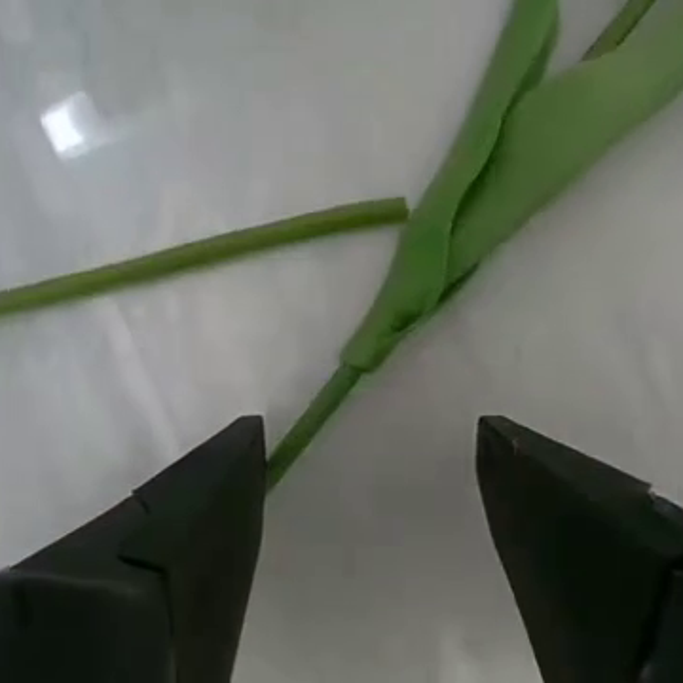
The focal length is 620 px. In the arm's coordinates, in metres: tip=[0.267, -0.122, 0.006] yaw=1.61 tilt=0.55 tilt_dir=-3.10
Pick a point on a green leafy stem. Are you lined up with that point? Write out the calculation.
Green leafy stem: at (317, 418)
Going straight down, the gripper lands at: (371, 456)
Offset right in the image ~ -0.010 m
Offset up in the image ~ 0.006 m
Image right, in the arm's axes = (cos(yaw), sin(yaw)) = (cos(1.61), sin(1.61)) = (-0.039, 0.999)
Image up, in the arm's axes = (-sin(yaw), cos(yaw)) = (-0.999, -0.039)
Move = offset right * image right + offset up * image up = -0.010 * (-0.039, 0.999) + 0.006 * (-0.999, -0.039) = (-0.006, -0.010) m
Goal = tip + move = (0.267, -0.122) + (-0.006, -0.010) = (0.261, -0.132) m
Distance to move = sqrt((-0.006)**2 + (-0.010)**2) = 0.012 m
Lined up (within 0.02 m)? 0.012 < 0.02, so yes
